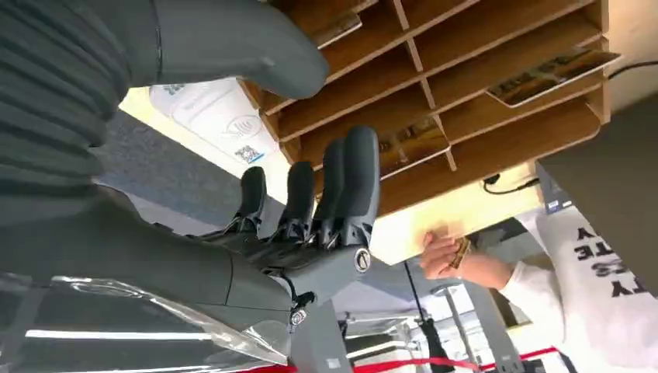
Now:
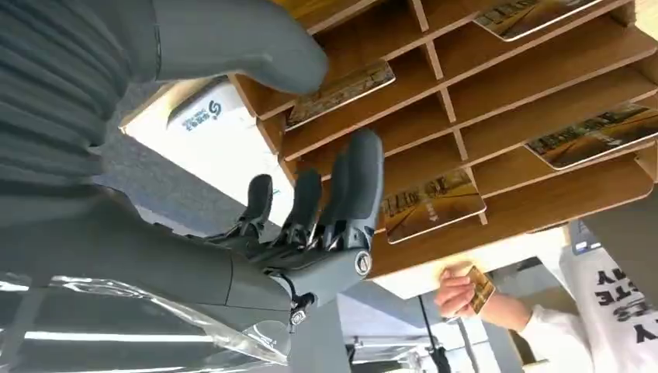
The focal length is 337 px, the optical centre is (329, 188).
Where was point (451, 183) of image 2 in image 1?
[421, 129]
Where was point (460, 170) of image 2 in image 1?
[429, 118]
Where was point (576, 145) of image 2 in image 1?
[530, 86]
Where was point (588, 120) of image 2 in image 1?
[542, 65]
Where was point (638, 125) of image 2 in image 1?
[581, 64]
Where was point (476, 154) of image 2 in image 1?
[443, 101]
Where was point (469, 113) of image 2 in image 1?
[435, 62]
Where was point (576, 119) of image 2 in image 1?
[531, 65]
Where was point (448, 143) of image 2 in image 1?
[417, 92]
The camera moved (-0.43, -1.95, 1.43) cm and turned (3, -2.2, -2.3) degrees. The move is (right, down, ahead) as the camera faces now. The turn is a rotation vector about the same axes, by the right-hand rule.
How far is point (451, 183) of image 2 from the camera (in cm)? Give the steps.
In image 1: (421, 129)
Lens distortion: small
With the camera's turn undone = (421, 129) rotated by (-3, 2.2, 2.3) degrees = (436, 150)
Shift in y = 150 − 183 = -33 px
Pixels from centre = 150 − 188 = -38 px
Depth = (focal length × move down − pixels from centre × move ahead) ÷ shift = (337 × (-1.95) − (-38) × 1.43) ÷ (-33) = (-657.15 − (-54.34)) ÷ (-33) = -602.81 ÷ (-33) = 18.3 cm
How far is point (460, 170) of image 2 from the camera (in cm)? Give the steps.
In image 1: (429, 118)
Lens distortion: small
With the camera's turn undone = (429, 118) rotated by (-3, 2.2, 2.3) degrees = (445, 140)
Shift in y = 140 − 170 = -30 px
Pixels from centre = 140 − 188 = -48 px
Depth = (focal length × move down − pixels from centre × move ahead) ÷ shift = (337 × (-1.95) − (-48) × 1.43) ÷ (-30) = (-657.15 − (-68.64)) ÷ (-30) = -588.51 ÷ (-30) = 19.6 cm
